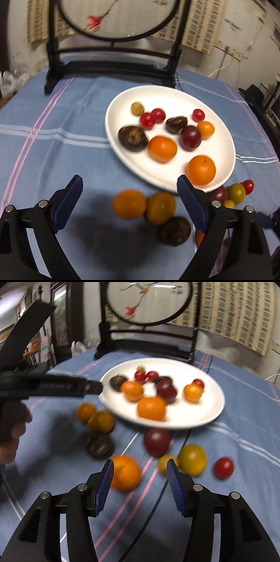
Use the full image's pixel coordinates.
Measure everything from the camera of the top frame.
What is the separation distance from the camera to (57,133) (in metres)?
0.20

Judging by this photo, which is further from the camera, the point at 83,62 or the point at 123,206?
the point at 83,62

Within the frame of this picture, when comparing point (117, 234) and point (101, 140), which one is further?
point (101, 140)

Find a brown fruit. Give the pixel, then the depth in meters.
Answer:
(175, 230), 0.127 meters

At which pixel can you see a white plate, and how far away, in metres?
(226, 138), 0.244 metres

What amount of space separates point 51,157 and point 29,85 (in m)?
0.31

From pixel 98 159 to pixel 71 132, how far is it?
0.07 meters

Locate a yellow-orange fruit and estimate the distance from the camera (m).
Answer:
(160,206), 0.135 m

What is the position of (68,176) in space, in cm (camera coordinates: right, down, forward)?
(-9.9, 5.2, 16.1)

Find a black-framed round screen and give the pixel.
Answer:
(124, 18)

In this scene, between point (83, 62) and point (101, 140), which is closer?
point (101, 140)

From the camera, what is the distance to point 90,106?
0.861ft

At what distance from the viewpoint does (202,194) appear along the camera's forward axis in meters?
0.08

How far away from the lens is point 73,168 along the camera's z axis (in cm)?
17.1

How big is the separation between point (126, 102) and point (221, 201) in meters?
0.24

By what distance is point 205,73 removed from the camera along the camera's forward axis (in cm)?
96.0

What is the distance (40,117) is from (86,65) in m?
0.19

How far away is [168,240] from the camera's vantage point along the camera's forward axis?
0.12 meters

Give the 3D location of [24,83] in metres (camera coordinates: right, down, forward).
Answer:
(-0.905, -0.460, 0.682)

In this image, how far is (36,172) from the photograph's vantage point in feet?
0.49

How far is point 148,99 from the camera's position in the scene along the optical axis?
0.29 m
